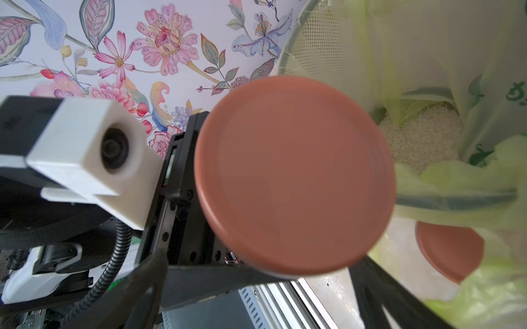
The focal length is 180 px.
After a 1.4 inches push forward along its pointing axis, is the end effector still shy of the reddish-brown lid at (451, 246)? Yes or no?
yes
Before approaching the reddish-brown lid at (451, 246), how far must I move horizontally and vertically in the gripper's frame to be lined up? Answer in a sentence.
The in-plane displacement from the gripper axis to the reddish-brown lid at (451, 246) amounts to 20.8 centimeters to the right and 8.0 centimeters down.
